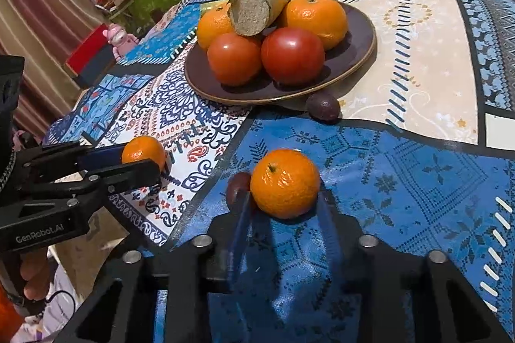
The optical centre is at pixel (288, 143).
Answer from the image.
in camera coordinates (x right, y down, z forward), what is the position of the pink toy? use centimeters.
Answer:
(-69.5, -43.3, 78.4)
